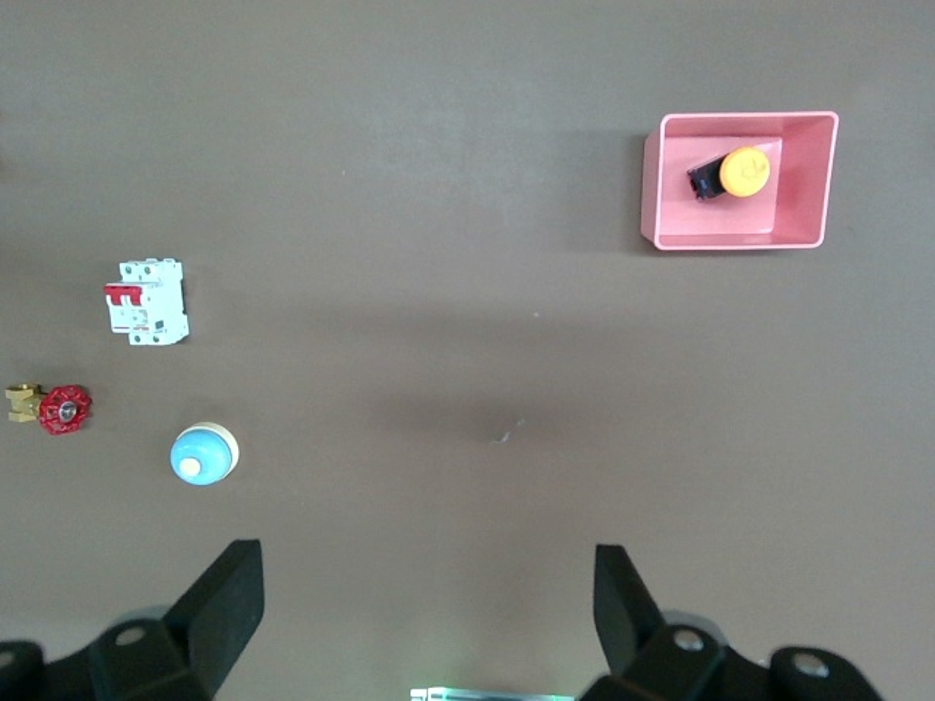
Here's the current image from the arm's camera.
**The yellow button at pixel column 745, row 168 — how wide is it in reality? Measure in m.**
The real-world width of the yellow button at pixel column 745, row 168 is close to 0.041 m.

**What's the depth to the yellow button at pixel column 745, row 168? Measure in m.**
The yellow button at pixel column 745, row 168 appears at a camera distance of 0.455 m.

